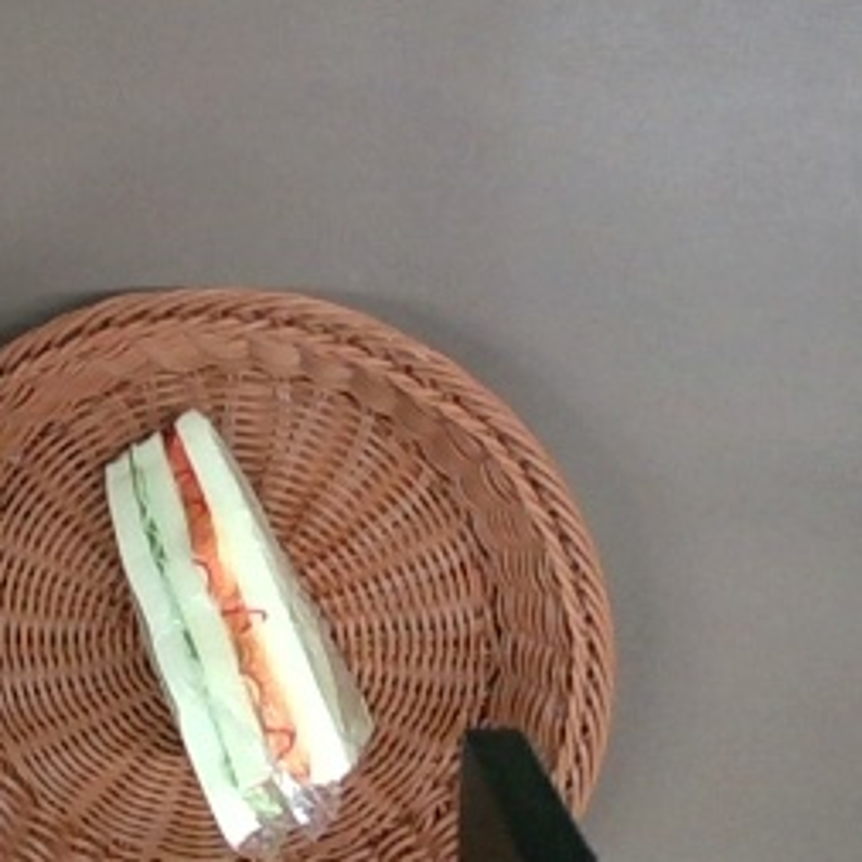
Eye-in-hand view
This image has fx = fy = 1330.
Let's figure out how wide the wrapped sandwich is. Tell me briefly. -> 6 cm
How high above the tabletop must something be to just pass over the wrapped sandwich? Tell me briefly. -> Its top is 14 cm up.
